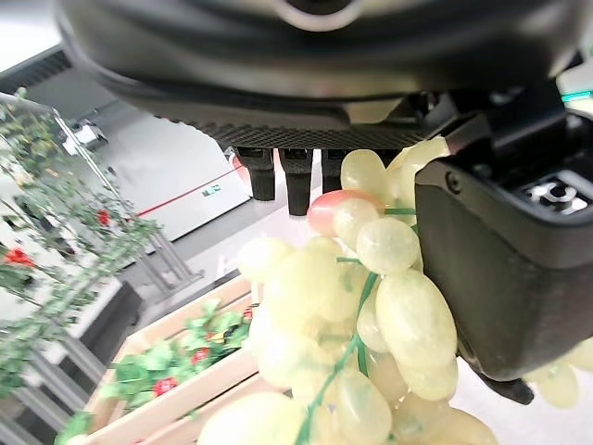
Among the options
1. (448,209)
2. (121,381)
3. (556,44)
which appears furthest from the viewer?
(121,381)

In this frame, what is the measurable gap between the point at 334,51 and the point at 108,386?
810mm

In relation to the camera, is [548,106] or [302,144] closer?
[548,106]

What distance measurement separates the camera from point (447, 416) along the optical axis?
97mm

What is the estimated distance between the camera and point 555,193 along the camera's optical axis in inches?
1.99

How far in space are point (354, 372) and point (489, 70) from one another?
84mm

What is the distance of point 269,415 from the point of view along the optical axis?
9.6 cm

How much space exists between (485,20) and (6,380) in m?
1.210

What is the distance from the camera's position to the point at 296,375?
0.294ft

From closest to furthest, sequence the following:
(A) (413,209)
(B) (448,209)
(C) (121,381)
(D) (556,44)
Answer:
(D) (556,44)
(B) (448,209)
(A) (413,209)
(C) (121,381)

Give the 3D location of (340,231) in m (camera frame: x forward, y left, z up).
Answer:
(0.095, -0.010, 0.001)

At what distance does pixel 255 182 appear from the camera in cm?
13.4

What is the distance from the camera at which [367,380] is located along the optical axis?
8.8 cm

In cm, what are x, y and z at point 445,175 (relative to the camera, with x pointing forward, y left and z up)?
(6.1, -2.9, 1.2)

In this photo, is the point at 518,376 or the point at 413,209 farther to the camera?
the point at 413,209

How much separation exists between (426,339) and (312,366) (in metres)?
0.036

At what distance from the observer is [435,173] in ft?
0.207

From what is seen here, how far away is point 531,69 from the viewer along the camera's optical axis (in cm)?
4.6

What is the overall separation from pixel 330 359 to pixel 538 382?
0.067m

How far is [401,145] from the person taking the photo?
0.074m

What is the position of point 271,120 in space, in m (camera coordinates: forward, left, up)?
(0.061, 0.009, 0.025)

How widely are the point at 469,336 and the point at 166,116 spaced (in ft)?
0.296
